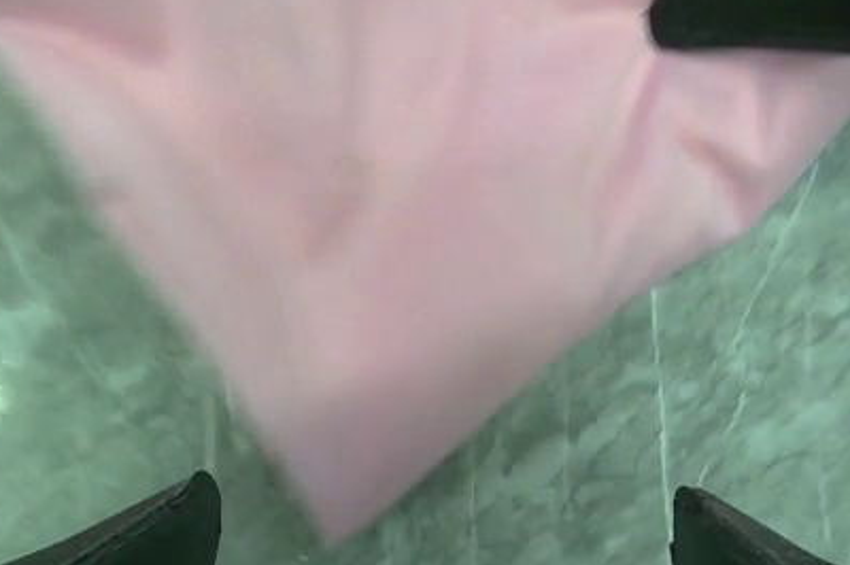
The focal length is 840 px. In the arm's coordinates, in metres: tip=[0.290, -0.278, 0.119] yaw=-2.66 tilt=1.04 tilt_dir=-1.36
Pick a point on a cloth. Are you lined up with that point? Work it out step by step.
Cloth: at (381, 126)
Spot straight below the gripper: (308, 493)
Error right in the image ≈ 0.011 m
Error up in the image ≈ 0.105 m
Image right, in the arm's axes = (cos(yaw), sin(yaw)) = (cos(-2.66), sin(-2.66)) = (-0.886, -0.463)
Image up, in the arm's axes = (-sin(yaw), cos(yaw)) = (0.463, -0.886)
Move = error right * image right + error up * image up = 0.011 * (-0.886, -0.463) + 0.105 * (0.463, -0.886) = (0.039, -0.098) m
Target = tip + move = (0.290, -0.278) + (0.039, -0.098) = (0.329, -0.376) m
Distance to move = sqrt(0.039^2 + (-0.098)^2) = 0.105 m
Lined up (within 0.02 m)? 0.105 >= 0.02, so no
